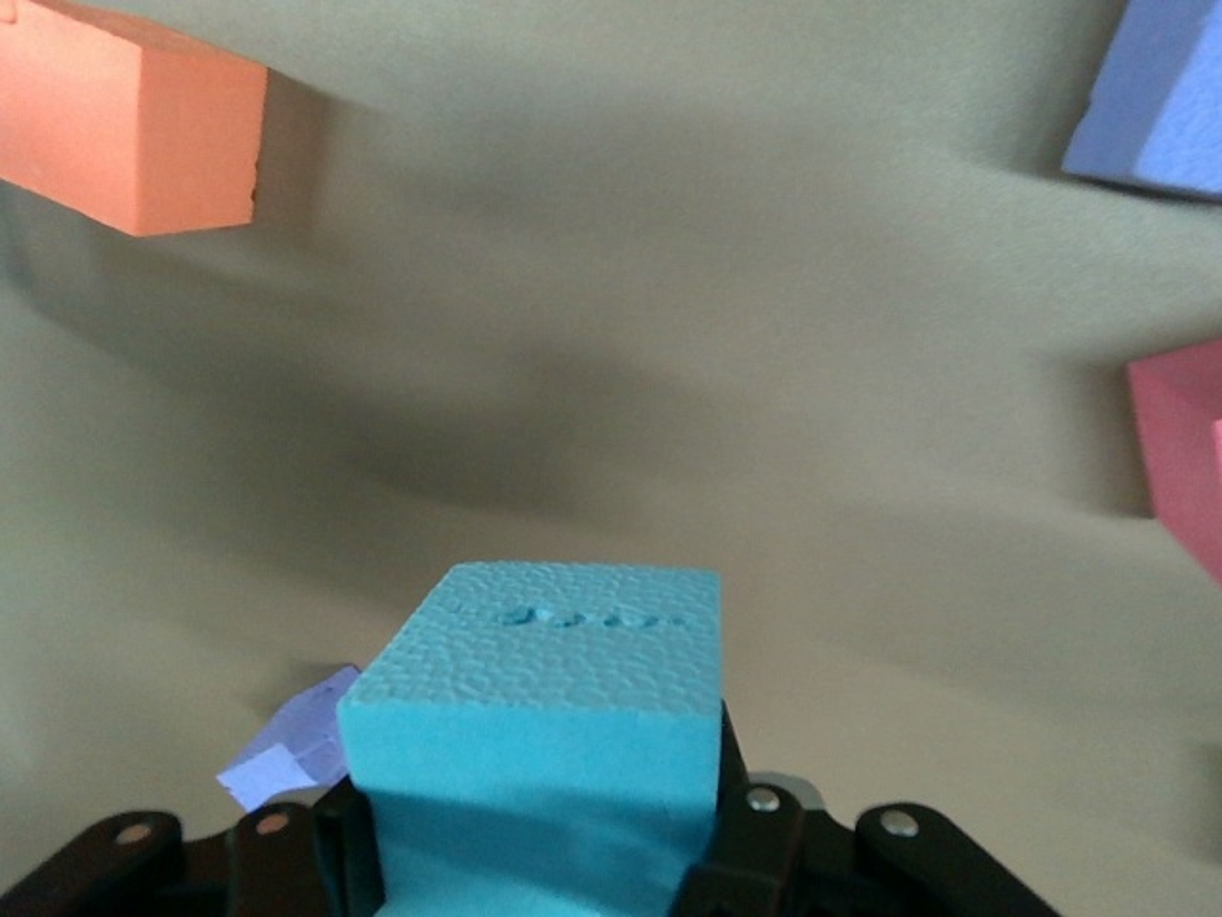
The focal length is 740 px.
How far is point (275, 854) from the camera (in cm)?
10.0
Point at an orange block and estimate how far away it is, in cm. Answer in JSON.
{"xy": [128, 119], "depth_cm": 24.0}
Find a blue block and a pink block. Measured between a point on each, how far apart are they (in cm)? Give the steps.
Blue block: pixel (531, 730), depth ≈ 10.8 cm
Pink block: pixel (1177, 386), depth ≈ 21.4 cm
Offset across the image ≈ 18.7 cm
Depth offset = 21.4 - 10.8 = 10.6 cm
Distance = √(offset across the image² + depth offset²) = √(18.7² + 10.6²) = 21.5 cm
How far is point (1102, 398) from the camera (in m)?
0.246
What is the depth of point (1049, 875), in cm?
32.5
